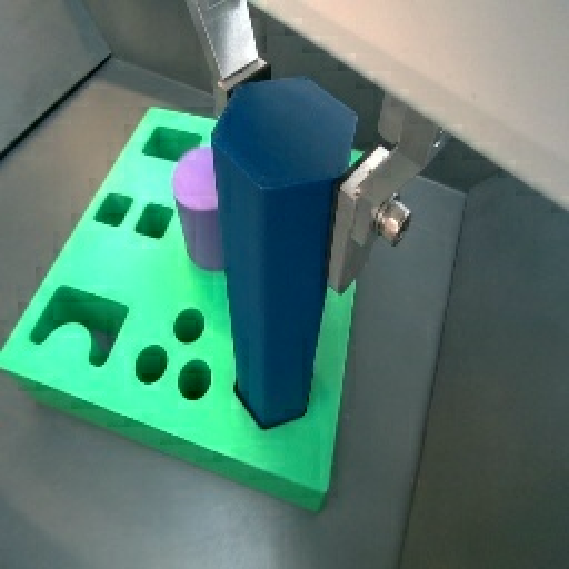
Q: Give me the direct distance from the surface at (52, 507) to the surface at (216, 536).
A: around 11.6 cm
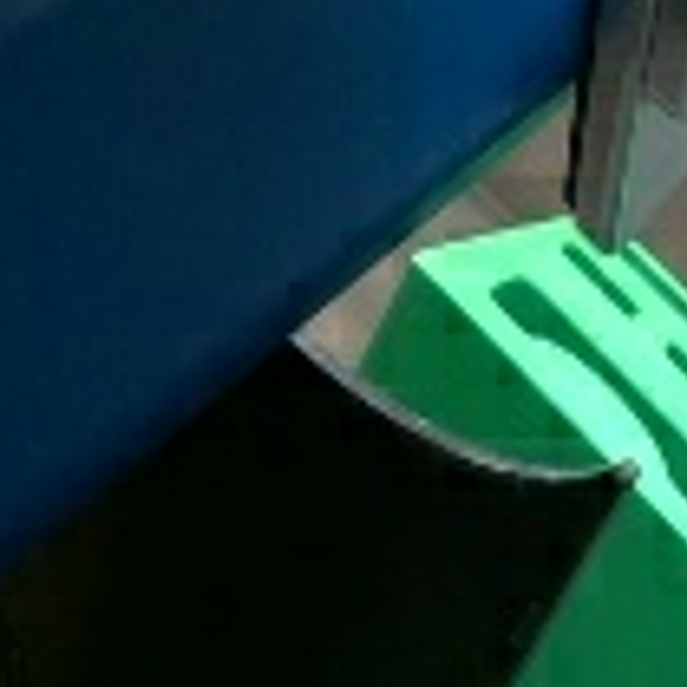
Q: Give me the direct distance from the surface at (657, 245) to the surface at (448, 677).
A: around 43.6 cm
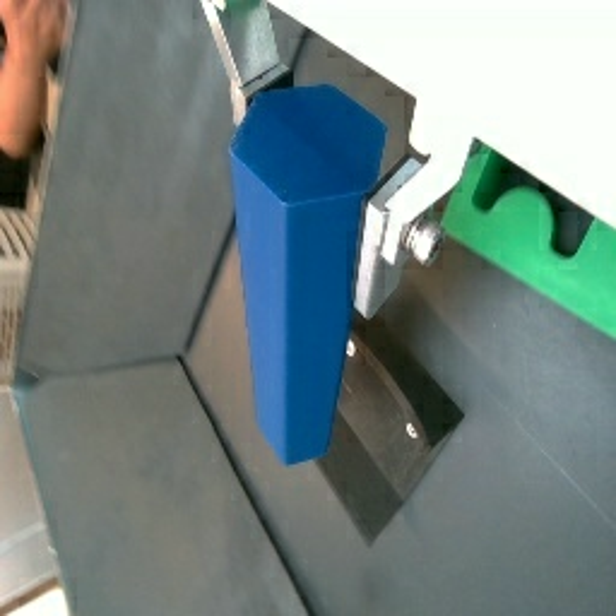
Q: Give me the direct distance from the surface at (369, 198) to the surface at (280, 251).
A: around 3.3 cm
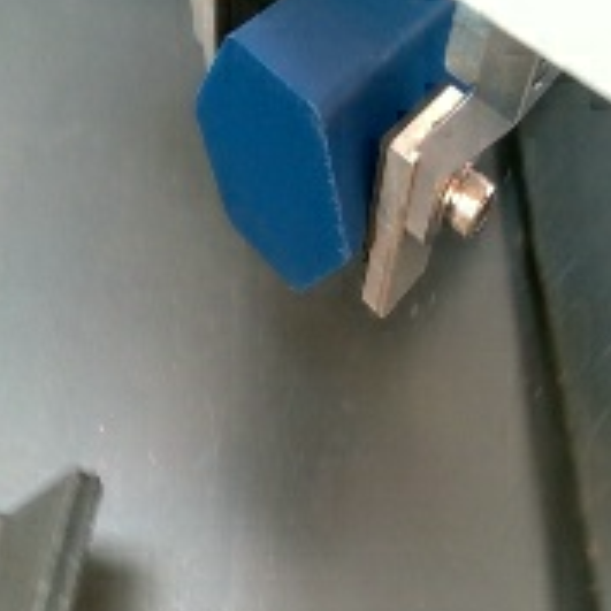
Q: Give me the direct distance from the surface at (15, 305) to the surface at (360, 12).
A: around 12.4 cm
